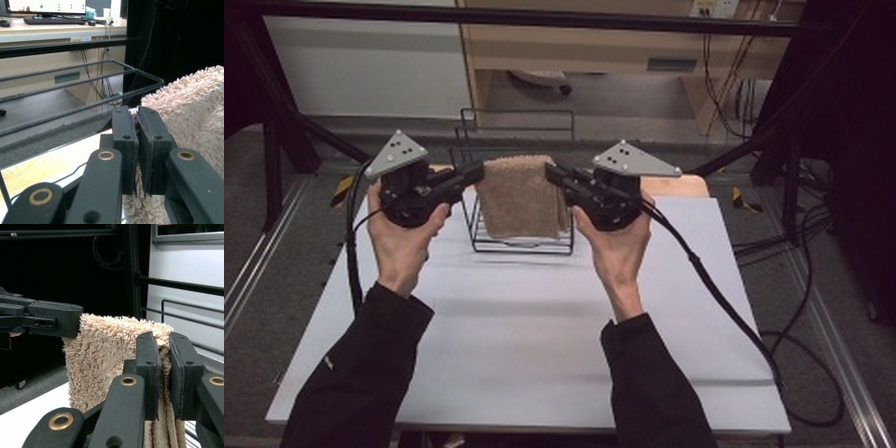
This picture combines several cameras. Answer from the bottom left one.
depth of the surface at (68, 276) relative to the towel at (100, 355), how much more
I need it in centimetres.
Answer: About 123.4 centimetres.
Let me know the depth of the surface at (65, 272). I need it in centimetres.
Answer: About 139.0 centimetres.
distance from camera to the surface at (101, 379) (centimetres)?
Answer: About 18.4 centimetres.
